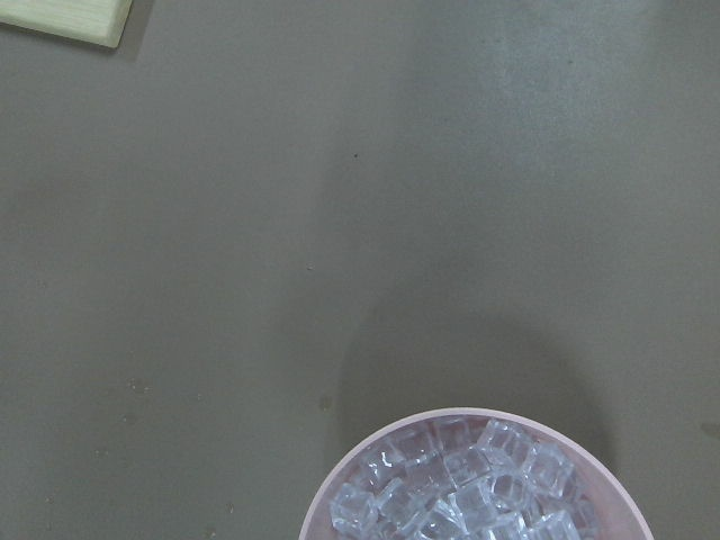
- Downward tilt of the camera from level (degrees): 81
